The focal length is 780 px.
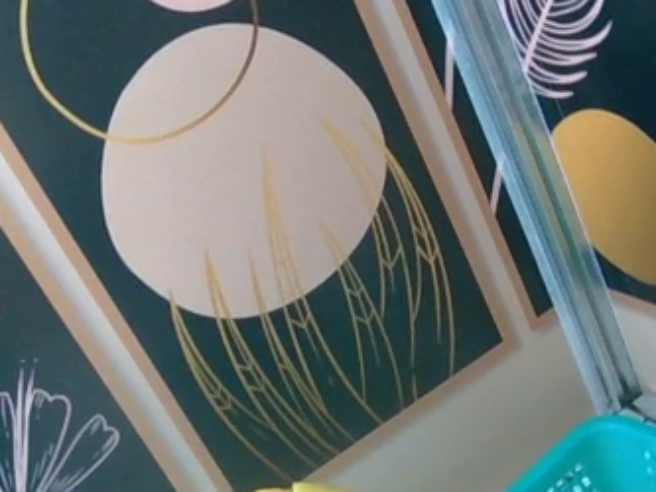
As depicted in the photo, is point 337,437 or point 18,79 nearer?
point 18,79

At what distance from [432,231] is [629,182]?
178mm

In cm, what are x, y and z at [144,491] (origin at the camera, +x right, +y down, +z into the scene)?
(-16.5, 21.9, 68.8)

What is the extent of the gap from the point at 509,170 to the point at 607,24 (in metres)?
0.196

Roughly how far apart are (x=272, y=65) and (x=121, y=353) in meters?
0.277

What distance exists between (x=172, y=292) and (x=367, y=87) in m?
0.249

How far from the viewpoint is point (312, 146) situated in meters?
0.688

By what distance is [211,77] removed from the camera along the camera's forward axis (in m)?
0.640

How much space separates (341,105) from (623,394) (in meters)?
0.444

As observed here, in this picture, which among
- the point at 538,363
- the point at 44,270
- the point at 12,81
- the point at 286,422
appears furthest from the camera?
the point at 538,363

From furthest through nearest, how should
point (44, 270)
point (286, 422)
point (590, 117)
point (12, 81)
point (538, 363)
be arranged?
point (538, 363), point (286, 422), point (590, 117), point (44, 270), point (12, 81)

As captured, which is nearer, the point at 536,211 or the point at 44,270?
the point at 44,270

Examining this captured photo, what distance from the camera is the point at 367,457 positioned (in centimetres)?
77.1

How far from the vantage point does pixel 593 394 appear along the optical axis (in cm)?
86.6

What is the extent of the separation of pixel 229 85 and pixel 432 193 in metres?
0.221

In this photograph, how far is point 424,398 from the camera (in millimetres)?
785

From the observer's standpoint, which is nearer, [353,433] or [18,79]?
[18,79]

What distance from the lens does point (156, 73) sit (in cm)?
62.1

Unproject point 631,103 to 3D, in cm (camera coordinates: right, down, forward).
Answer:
(23.5, -11.1, 61.9)

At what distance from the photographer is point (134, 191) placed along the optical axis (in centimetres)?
63.4

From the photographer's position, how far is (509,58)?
2.332 feet

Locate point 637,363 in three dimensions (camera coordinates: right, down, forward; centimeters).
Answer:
(32.0, 12.1, 82.8)

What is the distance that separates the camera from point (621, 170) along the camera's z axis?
2.214ft
